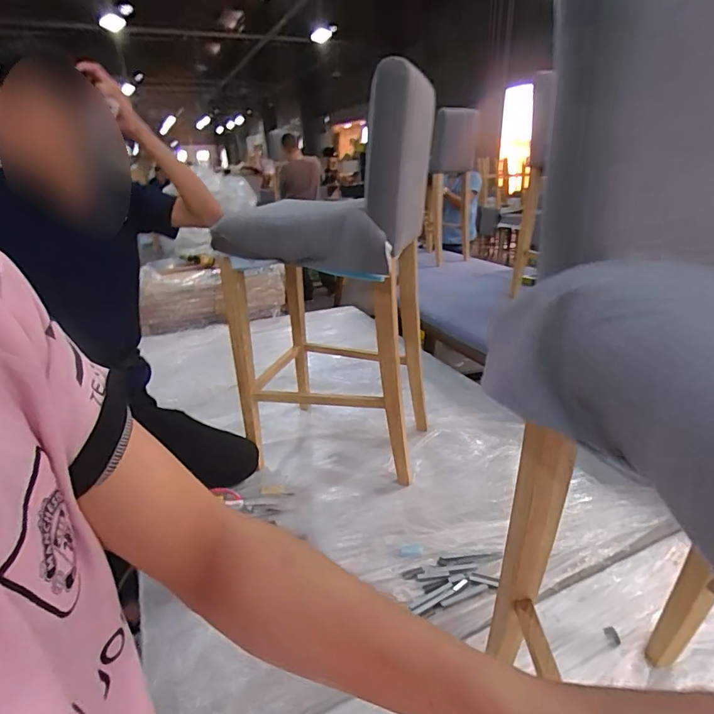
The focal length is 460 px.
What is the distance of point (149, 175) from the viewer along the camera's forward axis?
1166 millimetres

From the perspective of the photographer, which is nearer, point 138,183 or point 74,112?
point 74,112

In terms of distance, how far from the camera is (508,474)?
122.0 centimetres

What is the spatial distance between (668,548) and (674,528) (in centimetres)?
5.5

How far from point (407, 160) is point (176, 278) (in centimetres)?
161.4

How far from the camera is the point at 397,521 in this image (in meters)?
1.083

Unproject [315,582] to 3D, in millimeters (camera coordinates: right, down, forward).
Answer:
(-28, 149, 306)

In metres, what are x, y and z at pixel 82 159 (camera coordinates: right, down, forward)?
(-0.664, -0.478, 1.122)

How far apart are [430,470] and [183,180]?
97.7 centimetres

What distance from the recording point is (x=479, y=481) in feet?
4.006

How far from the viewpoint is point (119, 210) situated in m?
1.183

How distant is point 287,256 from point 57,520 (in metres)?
0.871

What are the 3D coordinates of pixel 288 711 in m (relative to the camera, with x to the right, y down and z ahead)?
(-0.107, 0.554, 0.725)

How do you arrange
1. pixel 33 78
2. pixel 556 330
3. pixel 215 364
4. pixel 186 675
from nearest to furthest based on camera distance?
pixel 556 330, pixel 186 675, pixel 33 78, pixel 215 364

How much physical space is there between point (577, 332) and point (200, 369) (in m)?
2.108

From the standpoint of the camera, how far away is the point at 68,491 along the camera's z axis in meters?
0.259

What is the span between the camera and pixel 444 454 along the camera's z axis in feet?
4.383

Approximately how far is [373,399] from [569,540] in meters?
0.534

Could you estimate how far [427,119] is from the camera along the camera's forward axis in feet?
3.794

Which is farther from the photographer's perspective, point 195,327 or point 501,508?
point 195,327

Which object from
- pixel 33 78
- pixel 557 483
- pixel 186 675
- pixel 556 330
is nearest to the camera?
pixel 556 330

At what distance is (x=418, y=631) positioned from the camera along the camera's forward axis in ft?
0.885
